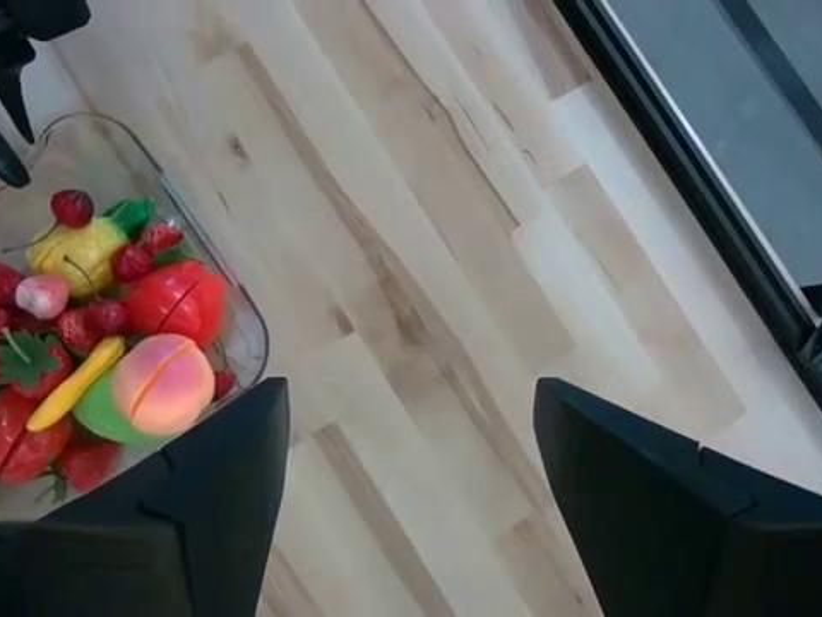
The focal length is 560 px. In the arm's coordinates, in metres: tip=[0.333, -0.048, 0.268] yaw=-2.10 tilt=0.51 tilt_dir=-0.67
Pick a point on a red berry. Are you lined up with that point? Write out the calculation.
Red berry: at (71, 203)
Spot straight below the gripper: (358, 396)
Gap right in the picture ≈ -0.171 m
Gap up in the picture ≈ 0.111 m
Picture right, in the arm's axes = (cos(yaw), sin(yaw)) = (cos(-2.10), sin(-2.10)) = (-0.505, -0.863)
Picture up, in the arm's axes = (-sin(yaw), cos(yaw)) = (0.863, -0.505)
Move = gap right × picture right + gap up × picture up = -0.171 × (-0.505, -0.863) + 0.111 × (0.863, -0.505) = (0.182, 0.092) m
Goal = tip + move = (0.333, -0.048) + (0.182, 0.092) = (0.515, 0.044) m
Distance to move = √(0.182² + 0.092²) = 0.204 m
Lined up (within 0.02 m)? 0.204 ≥ 0.02, so no
